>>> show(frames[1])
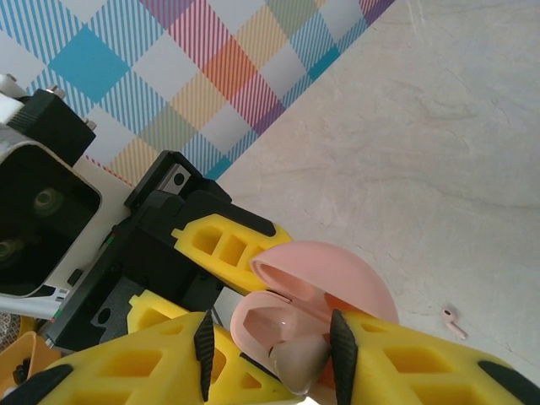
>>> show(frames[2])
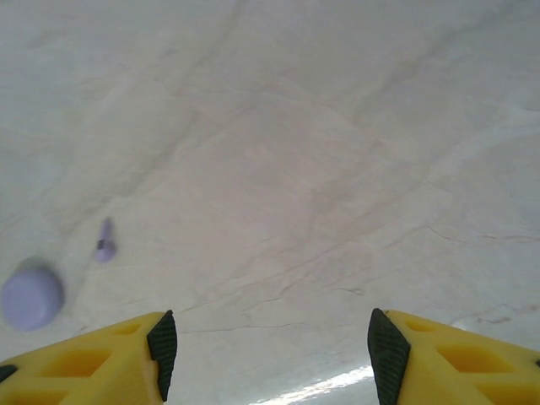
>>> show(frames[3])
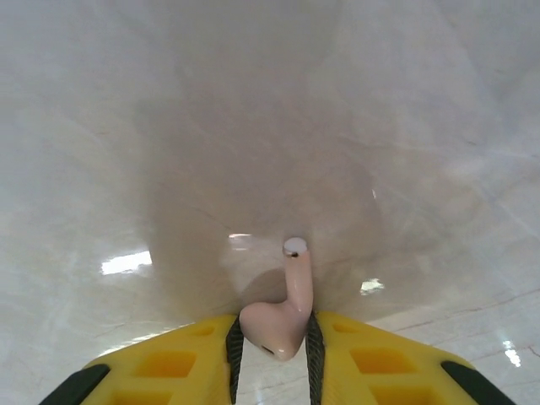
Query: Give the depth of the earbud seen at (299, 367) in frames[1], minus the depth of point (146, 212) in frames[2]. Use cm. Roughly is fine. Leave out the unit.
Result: -17
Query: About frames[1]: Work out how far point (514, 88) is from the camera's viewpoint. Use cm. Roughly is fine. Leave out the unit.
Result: 43
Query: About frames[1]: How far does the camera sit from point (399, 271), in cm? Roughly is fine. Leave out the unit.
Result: 40
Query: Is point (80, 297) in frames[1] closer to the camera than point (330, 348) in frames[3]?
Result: No
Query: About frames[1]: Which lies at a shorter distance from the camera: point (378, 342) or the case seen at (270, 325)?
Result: point (378, 342)
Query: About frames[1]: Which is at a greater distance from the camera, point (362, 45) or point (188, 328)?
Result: point (362, 45)
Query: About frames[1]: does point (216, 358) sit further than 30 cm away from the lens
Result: No
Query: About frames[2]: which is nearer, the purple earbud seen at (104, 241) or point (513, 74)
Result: point (513, 74)
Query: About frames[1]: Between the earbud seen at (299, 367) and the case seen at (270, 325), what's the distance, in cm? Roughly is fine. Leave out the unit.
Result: 2
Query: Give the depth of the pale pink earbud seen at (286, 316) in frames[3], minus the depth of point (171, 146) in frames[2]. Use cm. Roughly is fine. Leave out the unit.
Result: -17
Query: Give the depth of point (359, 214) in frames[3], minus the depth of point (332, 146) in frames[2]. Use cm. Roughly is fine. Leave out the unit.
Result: -16
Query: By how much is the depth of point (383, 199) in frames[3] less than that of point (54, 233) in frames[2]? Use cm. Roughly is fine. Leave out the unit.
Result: 21
